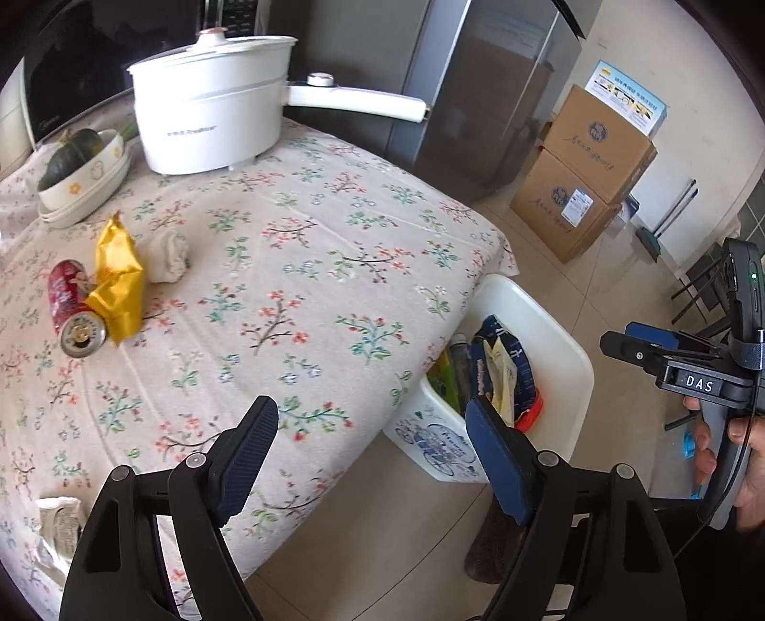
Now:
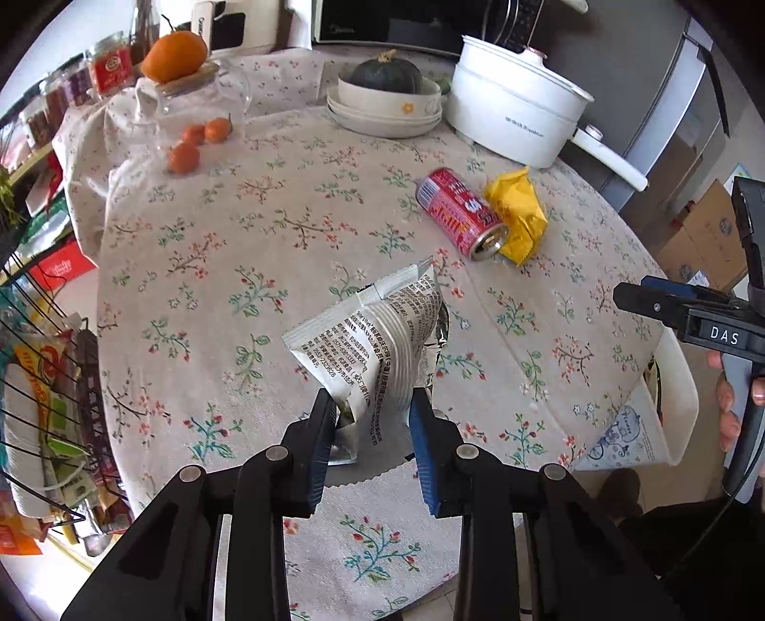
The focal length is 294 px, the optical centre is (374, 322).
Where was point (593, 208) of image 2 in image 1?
[333, 174]
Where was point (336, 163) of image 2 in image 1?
[35, 280]
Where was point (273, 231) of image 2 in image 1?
[0, 376]
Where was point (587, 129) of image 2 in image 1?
[308, 80]
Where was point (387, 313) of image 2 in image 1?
out of view
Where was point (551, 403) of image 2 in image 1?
hidden
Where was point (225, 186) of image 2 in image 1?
out of view
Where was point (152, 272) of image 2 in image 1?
out of view
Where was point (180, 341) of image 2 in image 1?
out of view
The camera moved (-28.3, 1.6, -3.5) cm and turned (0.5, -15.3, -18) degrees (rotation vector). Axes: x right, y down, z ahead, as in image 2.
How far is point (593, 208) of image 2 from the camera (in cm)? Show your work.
In image 1: (333, 174)
Lens distortion: too large to triangulate
Depth ≈ 37.5 cm
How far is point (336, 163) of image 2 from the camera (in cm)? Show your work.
In image 1: (35, 280)
Lens distortion: too large to triangulate
Depth ≈ 30.2 cm
